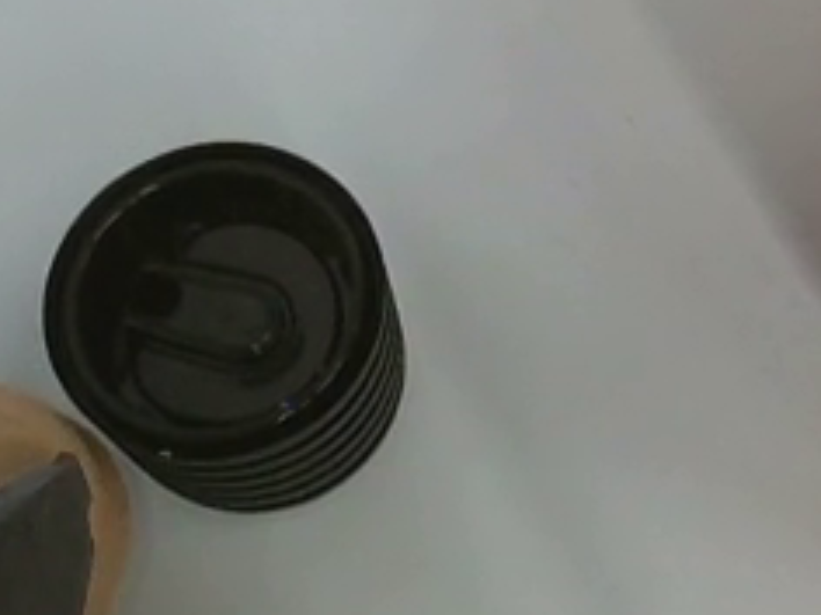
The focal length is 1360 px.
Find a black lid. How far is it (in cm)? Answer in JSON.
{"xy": [220, 307], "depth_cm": 37.0}
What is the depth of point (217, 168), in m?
0.363
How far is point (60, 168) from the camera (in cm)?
45.1
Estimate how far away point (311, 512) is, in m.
0.409
